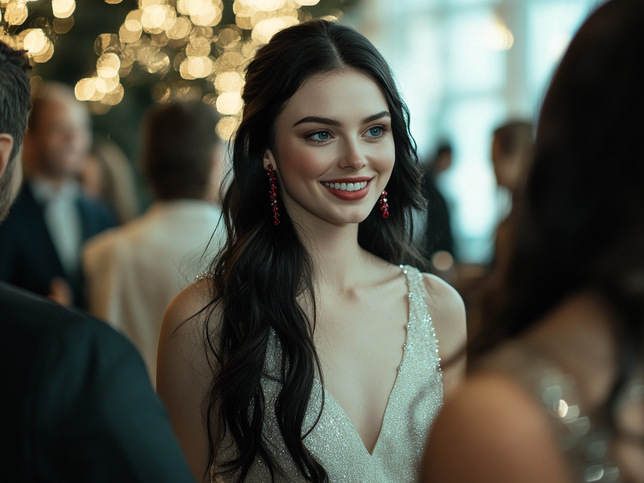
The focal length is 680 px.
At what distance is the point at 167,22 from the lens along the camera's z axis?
508 centimetres

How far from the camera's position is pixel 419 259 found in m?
2.15

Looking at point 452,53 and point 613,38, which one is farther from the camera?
point 452,53

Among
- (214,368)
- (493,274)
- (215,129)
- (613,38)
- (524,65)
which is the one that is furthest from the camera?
(524,65)

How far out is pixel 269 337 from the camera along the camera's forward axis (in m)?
1.78

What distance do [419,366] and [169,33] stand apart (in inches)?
160

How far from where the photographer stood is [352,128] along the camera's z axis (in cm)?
173

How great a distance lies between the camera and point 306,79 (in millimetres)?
1763

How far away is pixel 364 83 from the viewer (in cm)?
178

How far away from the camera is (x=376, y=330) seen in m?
1.88

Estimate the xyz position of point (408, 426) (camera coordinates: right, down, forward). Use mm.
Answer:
(223, 475, 1758)

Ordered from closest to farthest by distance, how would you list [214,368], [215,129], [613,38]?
[613,38] < [214,368] < [215,129]

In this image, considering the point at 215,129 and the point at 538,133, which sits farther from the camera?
the point at 215,129

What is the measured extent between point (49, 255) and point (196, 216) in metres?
0.78

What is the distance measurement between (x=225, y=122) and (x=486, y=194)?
3791mm

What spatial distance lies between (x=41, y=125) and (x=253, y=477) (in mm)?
2580

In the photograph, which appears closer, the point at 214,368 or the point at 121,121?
the point at 214,368

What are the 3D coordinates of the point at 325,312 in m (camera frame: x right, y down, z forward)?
(0.01, 0.19, 1.85)

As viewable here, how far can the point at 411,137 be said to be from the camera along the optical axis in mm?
1987

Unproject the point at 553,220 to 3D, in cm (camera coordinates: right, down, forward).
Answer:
(28, -3, 82)

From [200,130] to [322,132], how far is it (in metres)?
1.15

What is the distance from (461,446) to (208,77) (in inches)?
199

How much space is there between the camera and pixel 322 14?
18.0 ft
